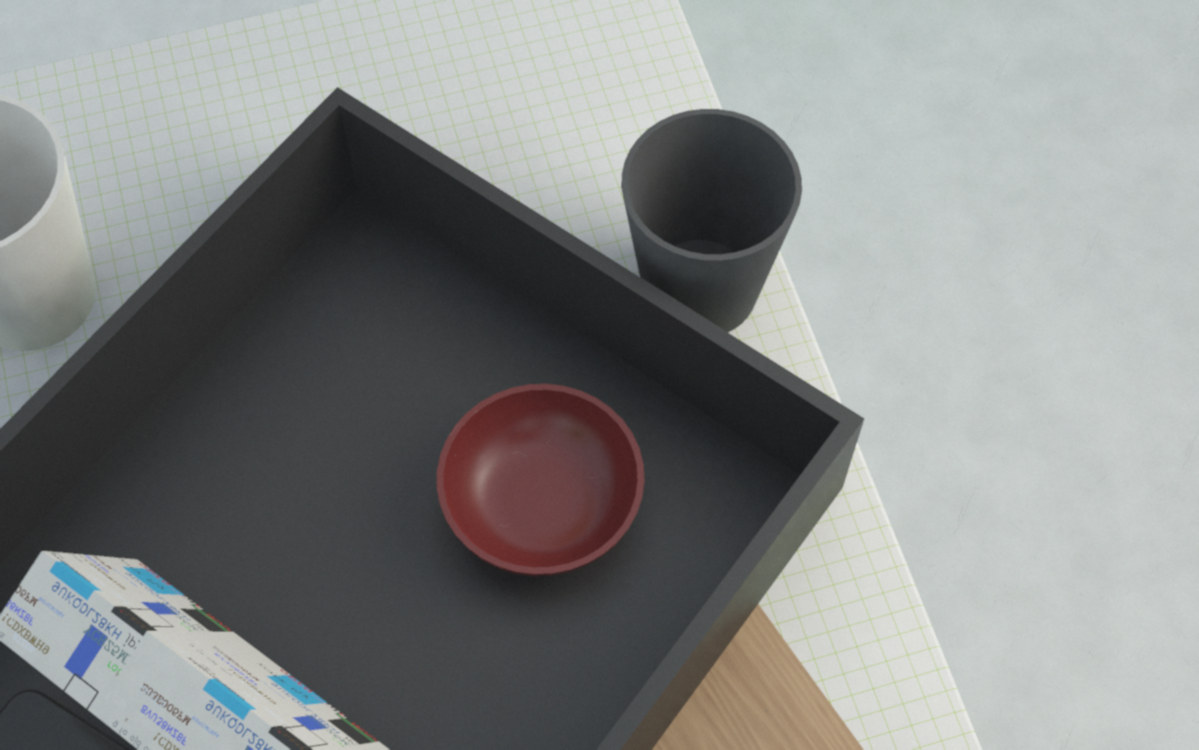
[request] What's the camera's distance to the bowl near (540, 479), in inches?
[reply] 32.7 inches
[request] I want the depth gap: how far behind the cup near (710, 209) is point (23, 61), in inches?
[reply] 42.7 inches
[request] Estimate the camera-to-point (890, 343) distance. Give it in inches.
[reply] 71.0 inches
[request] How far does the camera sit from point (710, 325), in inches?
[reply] 31.2 inches
